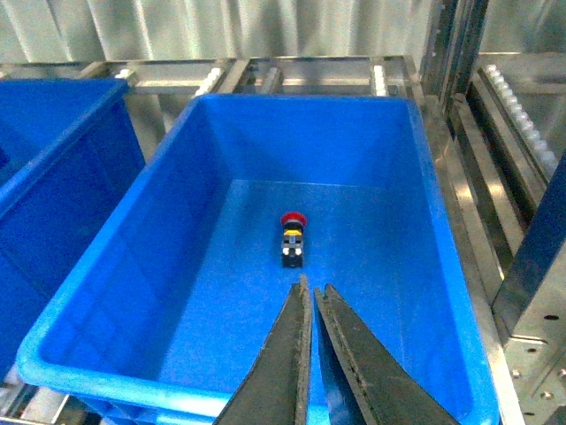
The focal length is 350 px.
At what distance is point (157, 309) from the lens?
1.391ft

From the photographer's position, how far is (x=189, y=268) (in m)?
0.501

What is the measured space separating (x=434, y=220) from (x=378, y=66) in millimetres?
765

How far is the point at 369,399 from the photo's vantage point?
0.060 m

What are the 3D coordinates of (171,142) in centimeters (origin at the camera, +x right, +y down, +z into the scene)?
(-14.5, -9.7, 45.5)

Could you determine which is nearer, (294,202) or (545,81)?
(294,202)

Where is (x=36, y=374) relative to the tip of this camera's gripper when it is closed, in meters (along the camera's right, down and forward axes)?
(-0.183, 0.089, 0.147)

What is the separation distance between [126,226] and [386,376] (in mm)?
345

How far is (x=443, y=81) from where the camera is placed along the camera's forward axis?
0.855 meters

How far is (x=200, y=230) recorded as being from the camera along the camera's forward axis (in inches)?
21.64

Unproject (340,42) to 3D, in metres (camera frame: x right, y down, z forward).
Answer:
(0.164, -0.503, 1.012)

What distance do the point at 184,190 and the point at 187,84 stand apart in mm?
626

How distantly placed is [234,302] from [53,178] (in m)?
0.282

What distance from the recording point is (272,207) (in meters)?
0.603

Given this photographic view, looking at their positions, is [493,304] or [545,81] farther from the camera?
[545,81]

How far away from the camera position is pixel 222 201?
2.014 feet

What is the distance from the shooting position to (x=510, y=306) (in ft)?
1.225

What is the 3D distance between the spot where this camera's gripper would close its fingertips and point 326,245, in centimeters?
43.3

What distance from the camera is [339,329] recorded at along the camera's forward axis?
0.078 meters

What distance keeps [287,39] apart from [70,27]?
2.175 feet

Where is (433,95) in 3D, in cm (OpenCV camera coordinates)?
(38.2, -30.9, 88.9)

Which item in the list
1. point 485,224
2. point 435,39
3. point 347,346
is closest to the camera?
point 347,346

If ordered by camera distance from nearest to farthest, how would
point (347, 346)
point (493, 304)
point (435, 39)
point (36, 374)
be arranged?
1. point (347, 346)
2. point (36, 374)
3. point (493, 304)
4. point (435, 39)

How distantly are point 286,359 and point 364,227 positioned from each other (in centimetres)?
50.5

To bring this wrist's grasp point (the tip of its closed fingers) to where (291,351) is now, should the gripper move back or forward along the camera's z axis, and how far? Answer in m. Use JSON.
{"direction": "back", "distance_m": 0.029}

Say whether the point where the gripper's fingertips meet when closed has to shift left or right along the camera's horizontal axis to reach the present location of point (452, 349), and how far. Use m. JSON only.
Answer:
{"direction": "right", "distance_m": 0.119}

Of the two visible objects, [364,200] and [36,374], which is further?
[364,200]
